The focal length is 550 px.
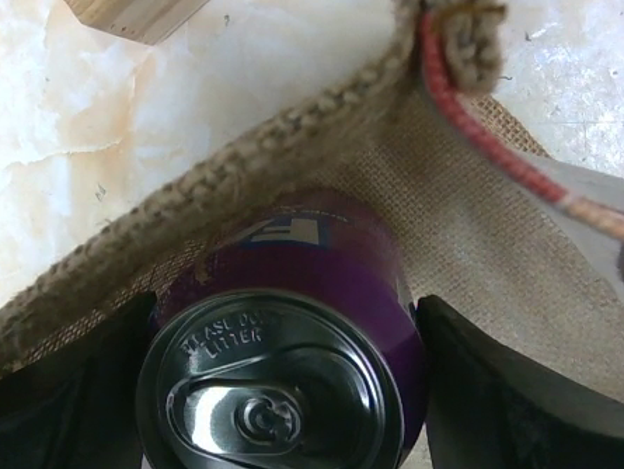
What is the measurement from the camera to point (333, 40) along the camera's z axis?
199mm

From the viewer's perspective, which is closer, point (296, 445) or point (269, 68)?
point (296, 445)

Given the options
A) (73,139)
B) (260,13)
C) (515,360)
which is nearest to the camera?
(515,360)

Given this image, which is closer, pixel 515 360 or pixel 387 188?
pixel 515 360

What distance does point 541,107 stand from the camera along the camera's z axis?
7.64 inches

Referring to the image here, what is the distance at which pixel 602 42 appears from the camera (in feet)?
0.61

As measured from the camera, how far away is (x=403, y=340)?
0.11 metres

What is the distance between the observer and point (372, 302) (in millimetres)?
110

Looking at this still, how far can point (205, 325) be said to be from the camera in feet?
0.34

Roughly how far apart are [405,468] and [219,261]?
15.6cm

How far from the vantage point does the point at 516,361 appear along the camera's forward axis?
0.324 ft

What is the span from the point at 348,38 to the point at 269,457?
0.15 m

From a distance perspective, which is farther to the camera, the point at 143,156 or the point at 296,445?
the point at 143,156

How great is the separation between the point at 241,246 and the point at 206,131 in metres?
0.11

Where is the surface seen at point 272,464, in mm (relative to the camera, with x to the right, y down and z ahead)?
(-8, 45, 107)

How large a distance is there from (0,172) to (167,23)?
101mm

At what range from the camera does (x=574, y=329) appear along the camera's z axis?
0.21m

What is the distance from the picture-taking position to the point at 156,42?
0.21m

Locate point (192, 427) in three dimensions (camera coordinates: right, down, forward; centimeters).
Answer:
(-2.3, 3.8, 10.6)

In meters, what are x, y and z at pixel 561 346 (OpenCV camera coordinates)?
(0.093, 0.042, 0.208)

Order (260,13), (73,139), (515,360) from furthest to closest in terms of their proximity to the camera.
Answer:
1. (73,139)
2. (260,13)
3. (515,360)

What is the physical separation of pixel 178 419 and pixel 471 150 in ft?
0.46
